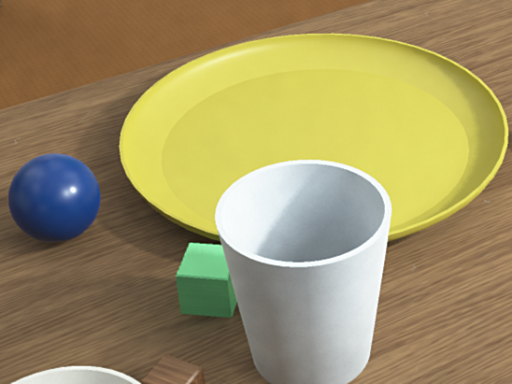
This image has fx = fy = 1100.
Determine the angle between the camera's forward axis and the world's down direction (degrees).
54
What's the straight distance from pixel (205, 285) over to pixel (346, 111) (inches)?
9.1
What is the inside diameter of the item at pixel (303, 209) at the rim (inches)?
3.3
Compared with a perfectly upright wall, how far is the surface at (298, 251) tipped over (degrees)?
7
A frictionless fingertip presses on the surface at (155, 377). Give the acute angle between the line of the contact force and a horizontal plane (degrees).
90
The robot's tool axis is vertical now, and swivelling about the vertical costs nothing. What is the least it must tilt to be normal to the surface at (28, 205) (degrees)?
64
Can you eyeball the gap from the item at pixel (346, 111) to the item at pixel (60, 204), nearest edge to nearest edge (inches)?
0.9
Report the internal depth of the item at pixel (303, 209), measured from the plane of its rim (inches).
3.8
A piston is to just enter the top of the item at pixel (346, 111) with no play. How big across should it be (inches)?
10.5
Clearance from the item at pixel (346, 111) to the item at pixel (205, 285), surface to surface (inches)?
0.5
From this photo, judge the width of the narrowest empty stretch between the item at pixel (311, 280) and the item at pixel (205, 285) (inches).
0.7
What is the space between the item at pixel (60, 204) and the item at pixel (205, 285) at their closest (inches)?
3.0
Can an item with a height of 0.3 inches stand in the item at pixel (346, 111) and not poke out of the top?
Yes.
